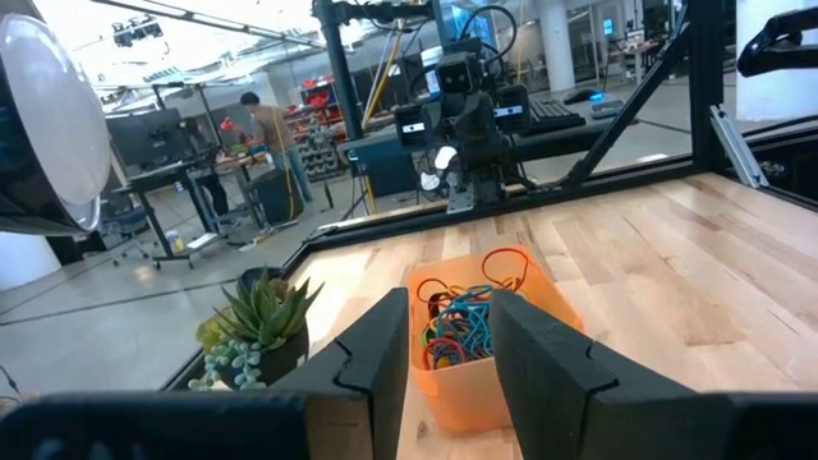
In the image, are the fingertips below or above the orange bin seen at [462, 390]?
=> above
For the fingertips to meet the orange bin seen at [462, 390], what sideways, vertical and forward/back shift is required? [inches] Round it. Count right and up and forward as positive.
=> (1, -5, 4)
